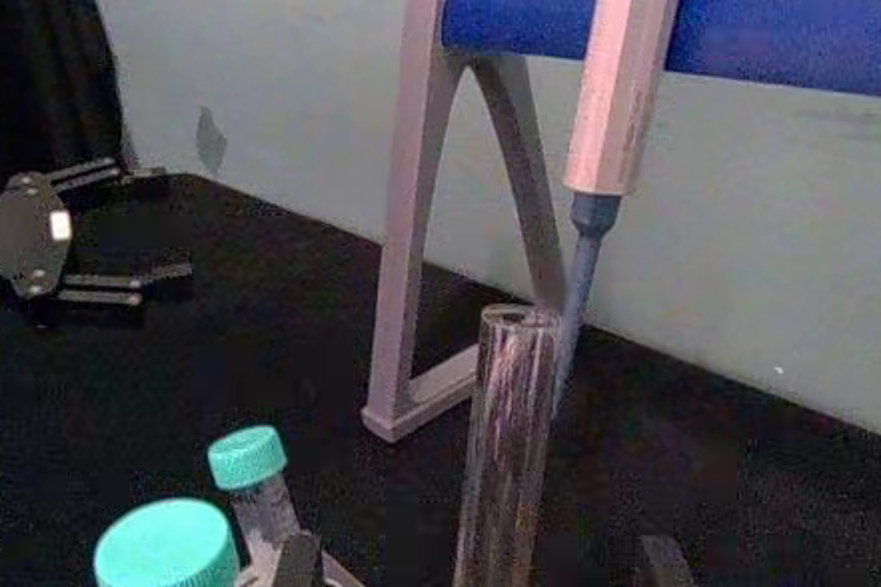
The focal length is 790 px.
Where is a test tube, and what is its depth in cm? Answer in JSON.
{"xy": [518, 336], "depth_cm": 16.8}
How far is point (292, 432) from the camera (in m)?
0.449
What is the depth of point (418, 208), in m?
0.391
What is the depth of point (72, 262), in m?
0.374
